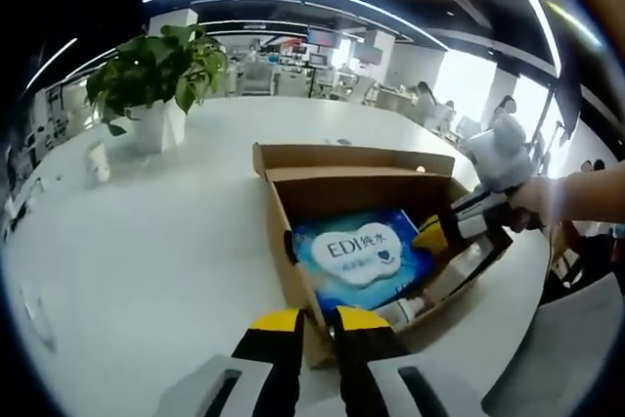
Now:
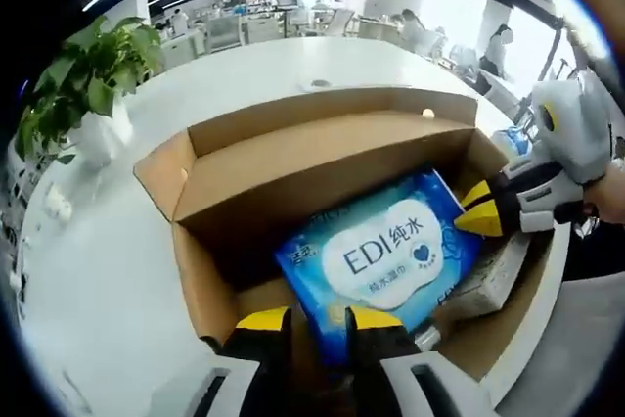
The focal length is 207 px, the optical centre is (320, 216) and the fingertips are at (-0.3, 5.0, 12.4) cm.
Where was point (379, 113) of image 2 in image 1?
[385, 167]
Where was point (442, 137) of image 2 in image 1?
[425, 179]
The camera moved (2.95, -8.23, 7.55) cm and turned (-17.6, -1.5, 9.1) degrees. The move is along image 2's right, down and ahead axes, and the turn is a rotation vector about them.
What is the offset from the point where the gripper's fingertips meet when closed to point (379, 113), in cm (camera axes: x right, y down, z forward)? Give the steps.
Same point in image 1: (385, 167)
Lens distortion: too large to triangulate
Depth ≈ 25.7 cm
Right of the camera ≈ 8.4 cm
Down from the camera ≈ -14.5 cm
From the fingertips = (right, down, depth) - fingertips = (8.4, -14.5, 25.7) - (-0.3, 5.0, 12.4) = (8.7, -19.5, 13.3) cm
Between the fingers? no
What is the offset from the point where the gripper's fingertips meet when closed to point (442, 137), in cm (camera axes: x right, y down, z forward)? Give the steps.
Same point in image 1: (425, 179)
Lens distortion: too large to triangulate
Depth ≈ 15.6 cm
Right of the camera ≈ 11.3 cm
Down from the camera ≈ -7.2 cm
From the fingertips = (right, down, depth) - fingertips = (11.3, -7.2, 15.6) - (-0.3, 5.0, 12.4) = (11.6, -12.2, 3.2) cm
Between the fingers? no
